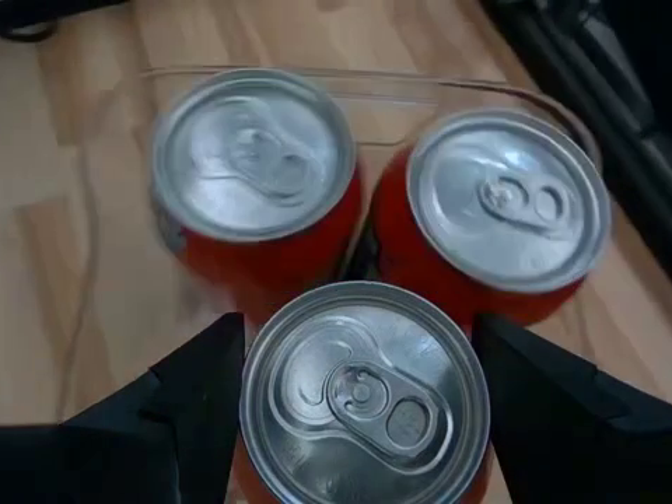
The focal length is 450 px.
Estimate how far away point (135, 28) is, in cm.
29.8
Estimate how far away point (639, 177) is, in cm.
24.9
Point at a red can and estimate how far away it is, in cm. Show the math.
Pixel: (489, 223)
Opposite edges: (382, 173), (596, 261)
Size in the image = sqrt((596 - 382)**2 + (261 - 173)**2) = 231 px
Real size ~ 5.9 cm
Distance from the camera = focal length * real size / size in the image = 450 * 5.9 / 231 = 11.5 cm
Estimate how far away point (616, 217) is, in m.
0.259
